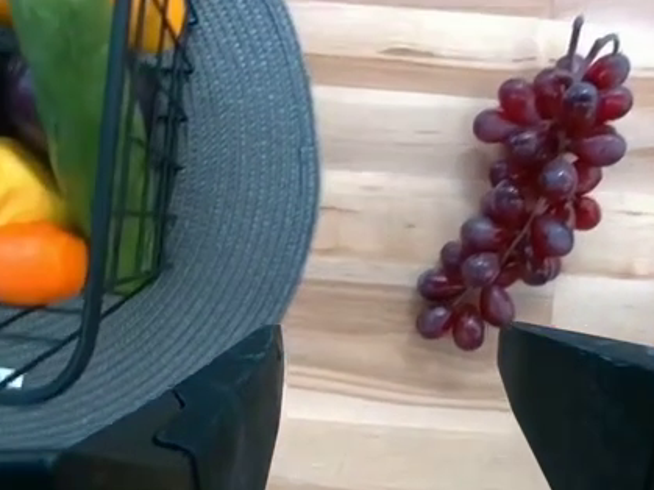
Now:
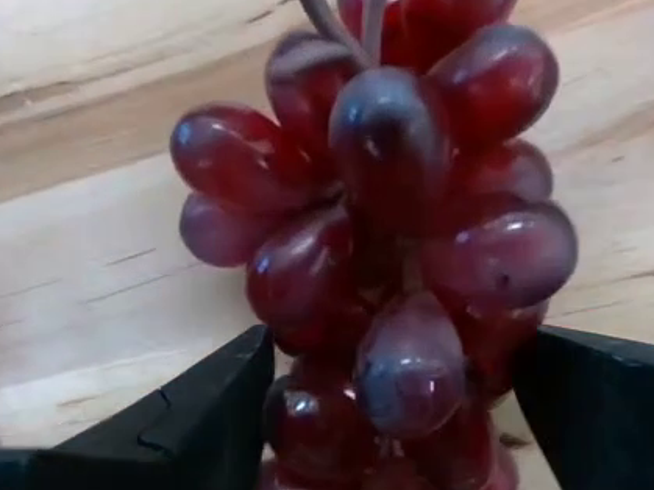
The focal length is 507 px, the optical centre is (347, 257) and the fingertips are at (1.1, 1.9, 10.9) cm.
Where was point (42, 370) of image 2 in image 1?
[361, 167]
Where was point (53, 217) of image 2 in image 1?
[400, 103]
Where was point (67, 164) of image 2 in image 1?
[416, 85]
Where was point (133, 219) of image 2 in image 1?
[435, 116]
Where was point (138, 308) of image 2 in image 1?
[419, 154]
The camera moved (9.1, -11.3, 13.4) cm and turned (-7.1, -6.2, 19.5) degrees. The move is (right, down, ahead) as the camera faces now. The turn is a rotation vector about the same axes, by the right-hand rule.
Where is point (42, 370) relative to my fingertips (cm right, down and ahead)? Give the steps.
Same point in image 1: (361, 167)
Lens distortion: small
Corrected for the turn = (361, 167) rotated by (7.1, 6.2, -19.5) degrees = (374, 92)
Shift in x = 374 - 42 = 332 px
Pixels from centre = 374 - 347 = 27 px
Depth = (focal length * move right - pixels from centre * move ahead) / shift = (507 * 9.1 - 27 * 13.4) / 332 = (4613.7 - 361.8) / 332 = 4251.9 / 332 = 12.8 cm
Right of the camera = (x - centre x) * depth / focal length = (42 - 347) * 12.8 / 507 = -7.7 cm
Down from the camera = (y - centre y) * depth / focal length = (370 - 257) * 12.8 / 507 = 2.9 cm
From the fingertips = (right, down, depth) - fingertips = (-7.7, 2.9, 12.8) - (1.1, 1.9, 10.9) = (-8.8, 1.0, 1.9) cm
Between the fingers? no
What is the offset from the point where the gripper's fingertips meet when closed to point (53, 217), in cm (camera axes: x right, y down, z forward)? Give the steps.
Same point in image 1: (400, 103)
Lens distortion: small
Corrected for the turn = (400, 103) rotated by (7.1, 6.2, -19.5) degrees = (390, 11)
Shift in x = 390 - 53 = 337 px
Pixels from centre = 390 - 347 = 43 px
Depth = (focal length * move right - pixels from centre * move ahead) / shift = (507 * 9.1 - 43 * 13.4) / 337 = (4613.7 - 576.2) / 337 = 4037.5 / 337 = 12.0 cm
Right of the camera = (x - centre x) * depth / focal length = (53 - 347) * 12.0 / 507 = -7.0 cm
Down from the camera = (y - centre y) * depth / focal length = (217 - 257) * 12.0 / 507 = -0.9 cm
From the fingertips = (right, down, depth) - fingertips = (-7.0, -0.9, 12.0) - (1.1, 1.9, 10.9) = (-8.1, -2.8, 1.1) cm
Between the fingers? no
